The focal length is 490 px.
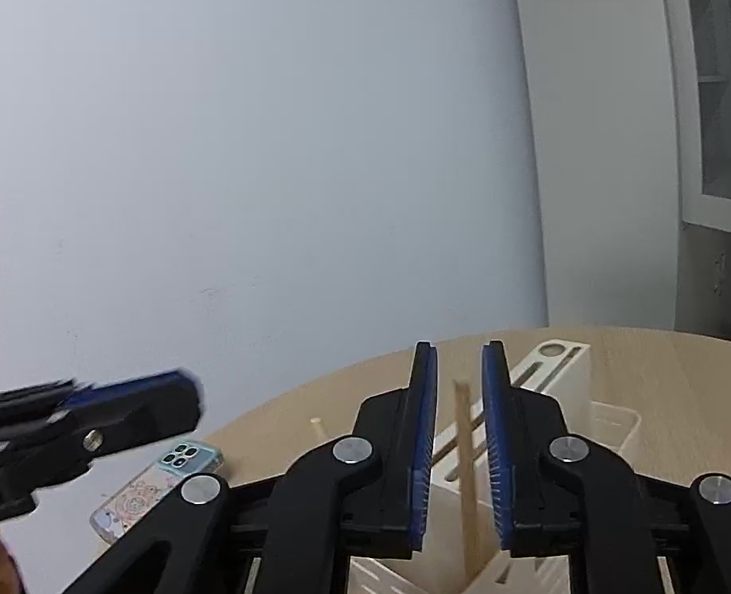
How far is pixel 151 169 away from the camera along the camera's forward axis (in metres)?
0.750

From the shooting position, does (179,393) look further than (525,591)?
No

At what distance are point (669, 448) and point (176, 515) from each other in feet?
1.553

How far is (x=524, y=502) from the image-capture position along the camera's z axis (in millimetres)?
71

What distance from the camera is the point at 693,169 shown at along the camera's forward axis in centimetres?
83.6

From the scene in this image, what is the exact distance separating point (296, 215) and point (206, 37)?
1.237ft

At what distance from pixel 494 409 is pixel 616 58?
1088mm

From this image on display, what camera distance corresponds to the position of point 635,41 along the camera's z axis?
0.822 metres

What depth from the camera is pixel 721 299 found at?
1.308m

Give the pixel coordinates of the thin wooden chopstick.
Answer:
(469, 475)

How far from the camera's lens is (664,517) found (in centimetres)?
6.4

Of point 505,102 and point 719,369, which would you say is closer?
point 719,369

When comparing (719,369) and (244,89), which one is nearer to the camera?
(719,369)

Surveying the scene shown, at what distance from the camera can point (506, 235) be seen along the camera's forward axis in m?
1.265

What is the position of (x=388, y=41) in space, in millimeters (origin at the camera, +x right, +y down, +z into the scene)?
(32, -547, 943)

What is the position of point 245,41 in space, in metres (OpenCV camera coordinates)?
(-0.237, -0.451, 0.782)

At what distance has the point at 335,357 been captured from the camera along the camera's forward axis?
102.8cm

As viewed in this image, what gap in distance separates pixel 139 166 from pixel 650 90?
40.36 inches
